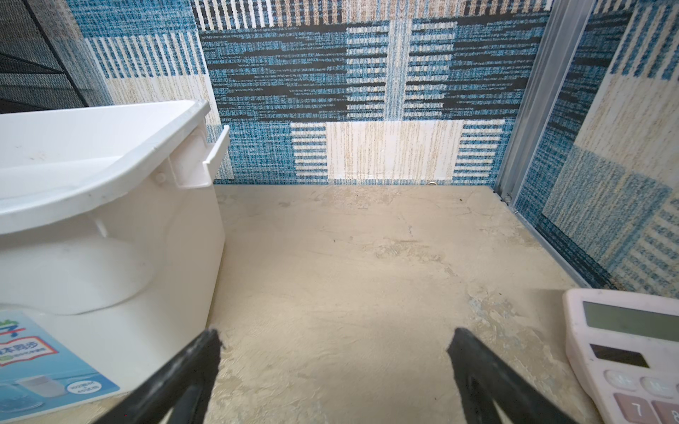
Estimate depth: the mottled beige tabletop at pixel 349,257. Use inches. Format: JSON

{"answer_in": 12.2}

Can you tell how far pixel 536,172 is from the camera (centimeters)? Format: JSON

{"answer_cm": 41.4}

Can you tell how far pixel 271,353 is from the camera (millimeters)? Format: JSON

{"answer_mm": 214}

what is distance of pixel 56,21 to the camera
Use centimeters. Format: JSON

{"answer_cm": 41.4}

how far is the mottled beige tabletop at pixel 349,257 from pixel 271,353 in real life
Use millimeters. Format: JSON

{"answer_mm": 136}

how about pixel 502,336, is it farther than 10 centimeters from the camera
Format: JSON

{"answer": true}

